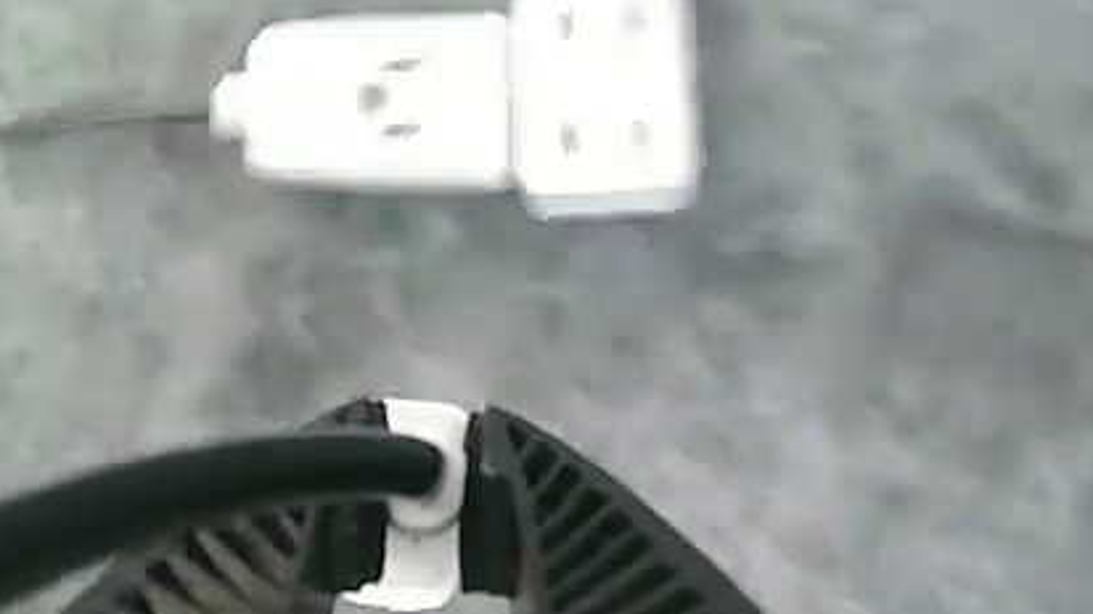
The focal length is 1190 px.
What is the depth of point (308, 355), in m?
0.23
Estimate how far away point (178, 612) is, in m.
0.10
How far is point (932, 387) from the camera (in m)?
0.21
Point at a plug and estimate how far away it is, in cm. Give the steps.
Pixel: (599, 25)
Opposite edges: (511, 67), (690, 57)
Apparent size = sqrt((690 - 511)^2 + (67 - 57)^2) = 179 px
Real size ≈ 3.1 cm
Depth = focal length * real size / apparent size = 1190 * 3.1 / 179 = 20.6 cm
